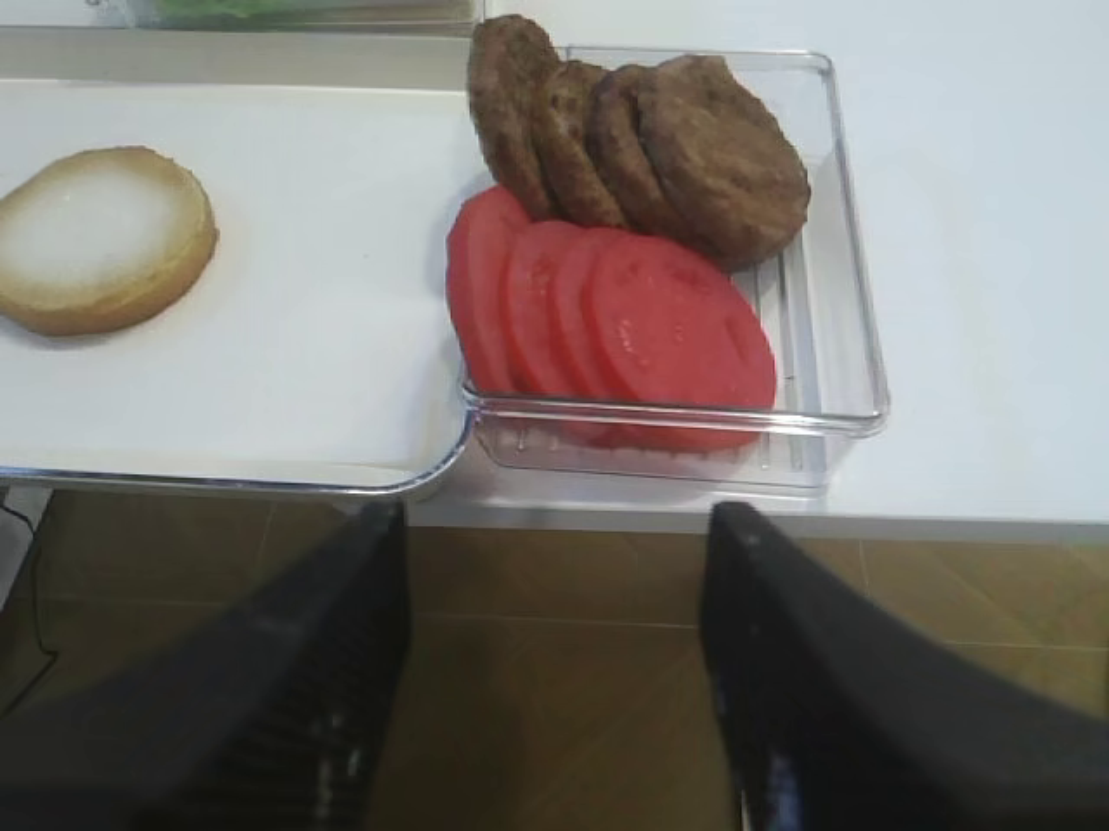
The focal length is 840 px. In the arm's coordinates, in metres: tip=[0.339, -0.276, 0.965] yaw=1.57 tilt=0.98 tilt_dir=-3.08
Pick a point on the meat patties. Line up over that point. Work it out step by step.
Meat patties: pixel (642, 146)
Going straight down, the gripper lands at: (604, 766)
Gap right in the image ≈ 0.023 m
Gap up in the image ≈ 0.201 m
Image right, in the arm's axes = (cos(yaw), sin(yaw)) = (cos(1.57), sin(1.57)) = (0.001, 1.000)
Image up, in the arm's axes = (-sin(yaw), cos(yaw)) = (-1.000, 0.001)
Move = gap right * image right + gap up * image up = 0.023 * (0.001, 1.000) + 0.201 * (-1.000, 0.001) = (-0.201, 0.023) m
Goal = tip + move = (0.339, -0.276) + (-0.201, 0.023) = (0.138, -0.253) m
Length of the move = sqrt((-0.201)^2 + 0.023^2) = 0.202 m
Lined up already (within 0.02 m)? 0.202 >= 0.02, so no
